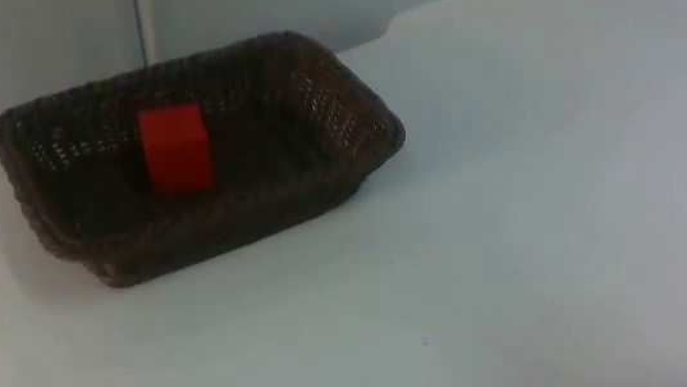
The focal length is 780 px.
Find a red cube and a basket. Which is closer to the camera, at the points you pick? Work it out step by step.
Red cube: at (173, 131), depth ≈ 61.5 cm
Basket: at (298, 131), depth ≈ 70.7 cm
Depths: 61.5 < 70.7
Closer to the camera: red cube
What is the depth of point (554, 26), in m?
0.844
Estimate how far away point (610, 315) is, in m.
0.582
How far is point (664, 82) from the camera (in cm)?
77.4
